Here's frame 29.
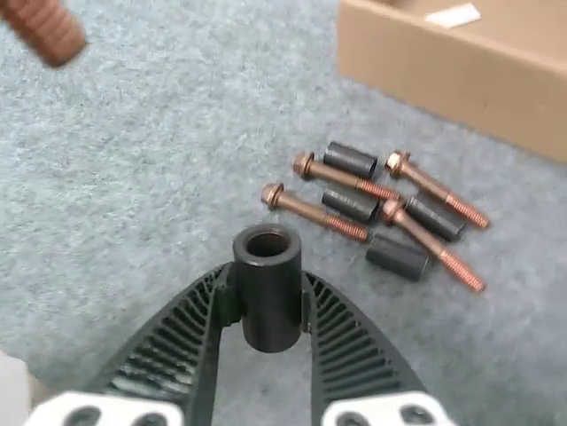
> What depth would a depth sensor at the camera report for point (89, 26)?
40 centimeters
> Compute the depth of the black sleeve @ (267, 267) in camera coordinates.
11 centimeters
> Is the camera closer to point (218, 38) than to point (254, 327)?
No
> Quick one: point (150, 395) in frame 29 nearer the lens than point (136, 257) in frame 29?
Yes
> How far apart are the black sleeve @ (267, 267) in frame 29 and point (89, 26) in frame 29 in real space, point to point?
40 centimeters
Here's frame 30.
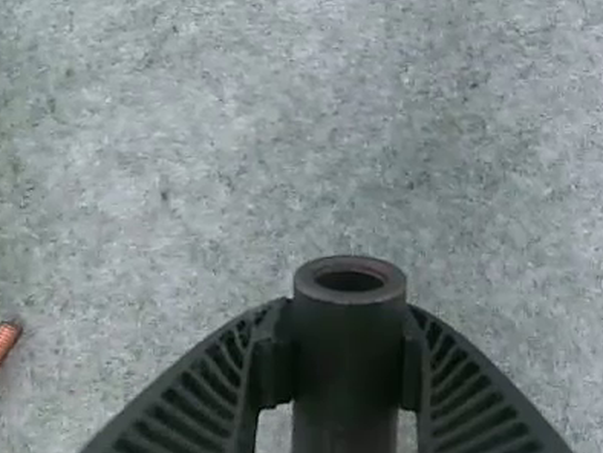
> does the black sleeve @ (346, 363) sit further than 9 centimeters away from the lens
Yes
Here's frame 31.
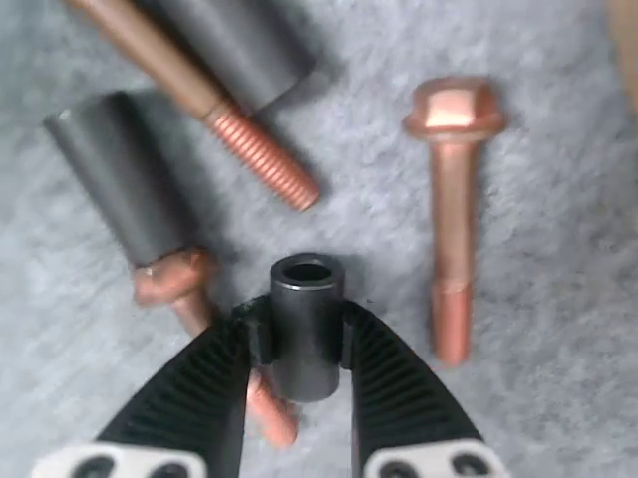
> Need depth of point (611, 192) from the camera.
11 centimeters
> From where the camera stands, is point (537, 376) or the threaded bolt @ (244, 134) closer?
The threaded bolt @ (244, 134)
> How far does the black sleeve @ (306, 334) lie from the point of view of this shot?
10 centimeters
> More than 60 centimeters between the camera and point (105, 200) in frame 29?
No
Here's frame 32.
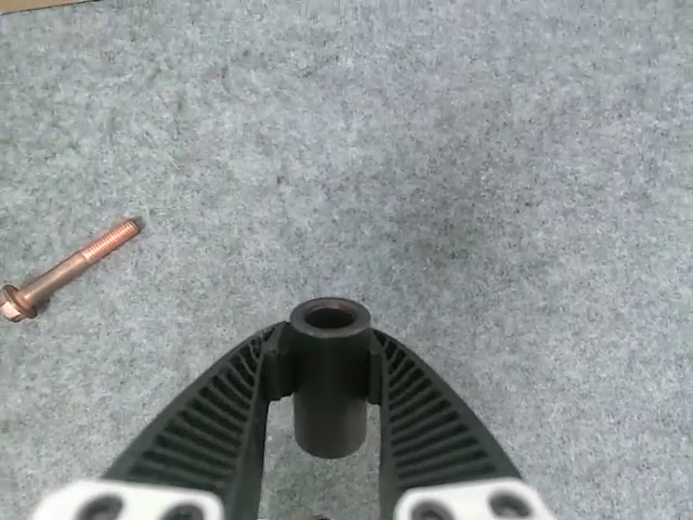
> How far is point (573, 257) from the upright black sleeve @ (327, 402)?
21 centimeters
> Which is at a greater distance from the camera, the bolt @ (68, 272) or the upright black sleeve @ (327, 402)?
The bolt
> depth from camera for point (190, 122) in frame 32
28 centimeters
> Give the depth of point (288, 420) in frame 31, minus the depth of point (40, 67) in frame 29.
-24 centimeters
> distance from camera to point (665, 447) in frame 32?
27 centimeters
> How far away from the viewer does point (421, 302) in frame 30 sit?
28 centimeters
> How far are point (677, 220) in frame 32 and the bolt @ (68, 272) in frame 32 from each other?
35 centimeters
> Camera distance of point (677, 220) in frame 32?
30 centimeters
